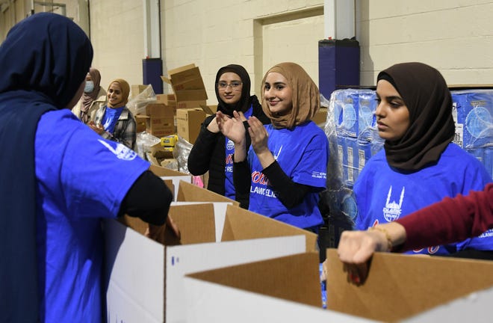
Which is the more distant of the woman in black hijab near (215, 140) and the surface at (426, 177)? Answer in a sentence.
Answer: That would be the woman in black hijab near (215, 140).
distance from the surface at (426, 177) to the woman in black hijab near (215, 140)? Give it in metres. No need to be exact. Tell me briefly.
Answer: Somewhere around 1.4 m.
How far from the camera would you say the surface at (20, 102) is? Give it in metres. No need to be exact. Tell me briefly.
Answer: Approximately 2.8 m.
